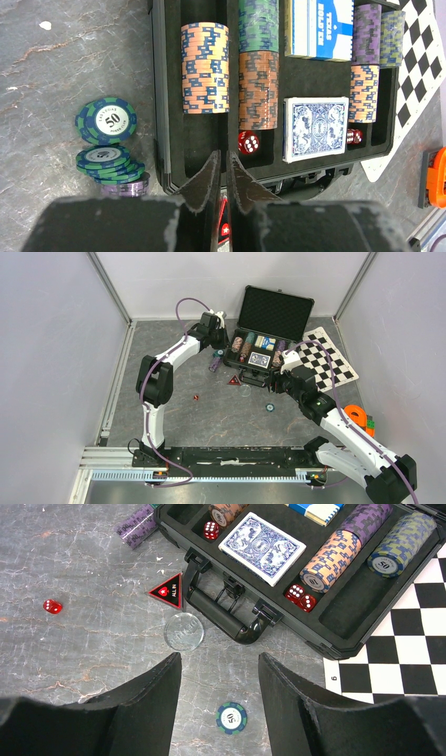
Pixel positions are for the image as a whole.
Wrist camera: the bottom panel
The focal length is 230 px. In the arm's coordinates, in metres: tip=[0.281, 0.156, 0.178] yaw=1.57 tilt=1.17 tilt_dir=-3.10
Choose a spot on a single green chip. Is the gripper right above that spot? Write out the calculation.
Single green chip: at (231, 717)
Where the gripper would land: (235, 676)
Offset right in the picture ≈ -0.006 m
Offset up in the picture ≈ -0.053 m
Picture right, in the arm's axes = (cos(yaw), sin(yaw)) = (cos(1.57), sin(1.57)) = (0.001, 1.000)
Picture up, in the arm's axes = (-sin(yaw), cos(yaw)) = (-1.000, 0.001)
Move = offset right * picture right + offset up * picture up = -0.006 * (0.001, 1.000) + (-0.053) * (-1.000, 0.001) = (0.053, -0.006) m
Target = tip + move = (0.281, 0.156) + (0.053, -0.006) = (0.334, 0.150) m
Distance to move = sqrt(0.053^2 + (-0.006)^2) = 0.053 m
Lined up (within 0.02 m)? 0.053 >= 0.02, so no
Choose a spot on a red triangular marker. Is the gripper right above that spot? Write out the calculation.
Red triangular marker: at (167, 591)
Where the gripper would land: (235, 676)
Offset right in the picture ≈ -0.100 m
Offset up in the picture ≈ 0.128 m
Picture right, in the arm's axes = (cos(yaw), sin(yaw)) = (cos(1.57), sin(1.57)) = (0.001, 1.000)
Picture up, in the arm's axes = (-sin(yaw), cos(yaw)) = (-1.000, 0.001)
Move = offset right * picture right + offset up * picture up = -0.100 * (0.001, 1.000) + 0.128 * (-1.000, 0.001) = (-0.128, -0.100) m
Target = tip + move = (0.281, 0.156) + (-0.128, -0.100) = (0.153, 0.056) m
Distance to move = sqrt((-0.128)^2 + (-0.100)^2) = 0.162 m
Lined up (within 0.02 m)? 0.162 >= 0.02, so no
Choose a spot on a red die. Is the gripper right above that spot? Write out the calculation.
Red die: at (52, 606)
Where the gripper would land: (235, 676)
Offset right in the picture ≈ -0.285 m
Offset up in the picture ≈ 0.111 m
Picture right, in the arm's axes = (cos(yaw), sin(yaw)) = (cos(1.57), sin(1.57)) = (0.001, 1.000)
Picture up, in the arm's axes = (-sin(yaw), cos(yaw)) = (-1.000, 0.001)
Move = offset right * picture right + offset up * picture up = -0.285 * (0.001, 1.000) + 0.111 * (-1.000, 0.001) = (-0.111, -0.285) m
Target = tip + move = (0.281, 0.156) + (-0.111, -0.285) = (0.170, -0.129) m
Distance to move = sqrt((-0.111)^2 + (-0.285)^2) = 0.306 m
Lined up (within 0.02 m)? 0.306 >= 0.02, so no
